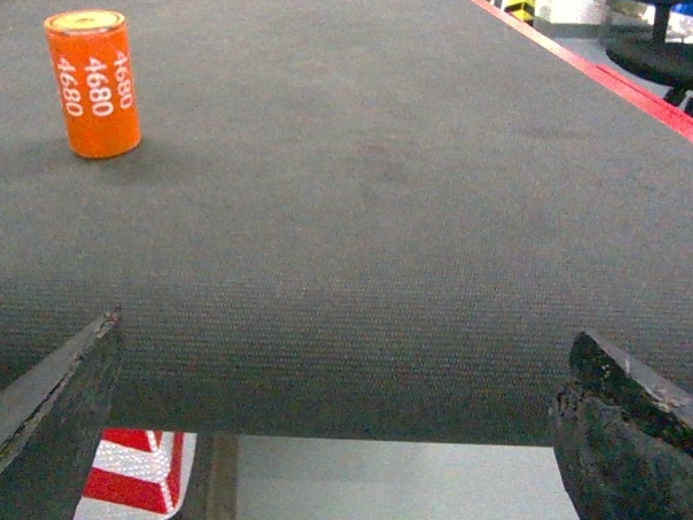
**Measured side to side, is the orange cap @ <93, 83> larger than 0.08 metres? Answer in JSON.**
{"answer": false}

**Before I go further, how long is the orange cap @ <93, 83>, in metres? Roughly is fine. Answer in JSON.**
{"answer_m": 0.09}

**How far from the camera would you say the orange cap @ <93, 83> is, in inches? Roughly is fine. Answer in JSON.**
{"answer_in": 12}

